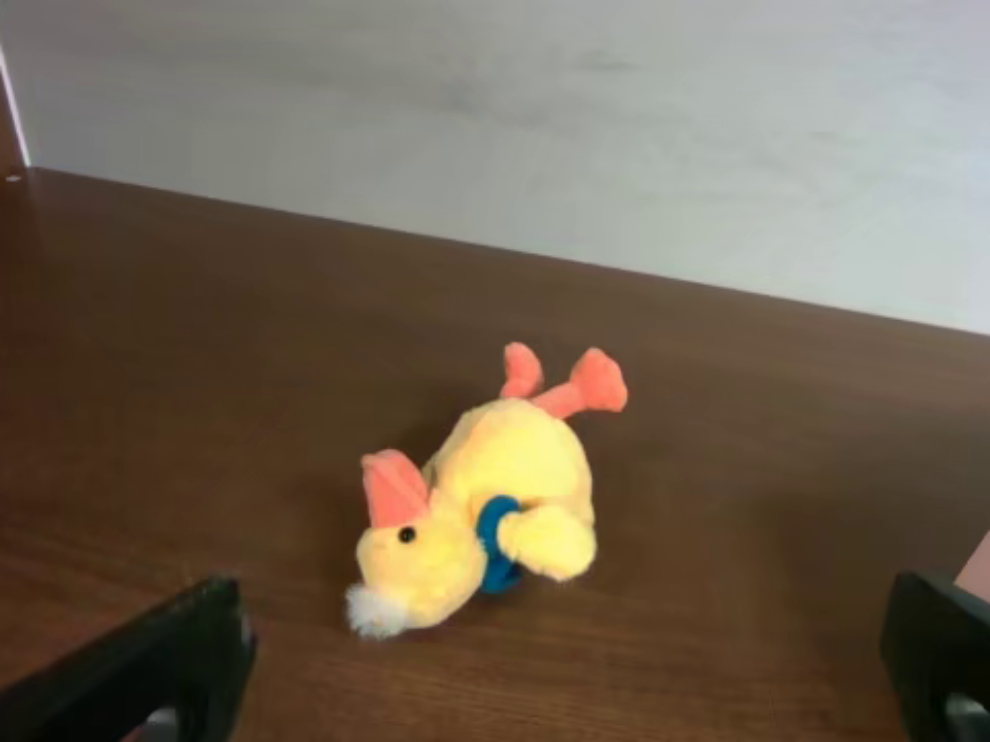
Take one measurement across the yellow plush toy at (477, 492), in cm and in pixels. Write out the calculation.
Physical size ≈ 9.5 cm
Edge pixels: (363, 478), (590, 506)
Apparent size = √((590 − 363)² + (506 − 478)²) = 229 px
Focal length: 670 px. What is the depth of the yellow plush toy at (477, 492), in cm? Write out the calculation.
Distance = focal length × physical size ÷ apparent size = 670 × 9.5 ÷ 229 = 27.8 cm
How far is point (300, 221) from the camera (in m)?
0.60
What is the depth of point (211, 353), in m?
0.41
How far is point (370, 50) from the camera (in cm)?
54.0
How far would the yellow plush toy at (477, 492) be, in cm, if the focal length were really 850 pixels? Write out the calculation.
Distance = focal length × physical size ÷ apparent size = 850 × 9.5 ÷ 229 = 35.3 cm
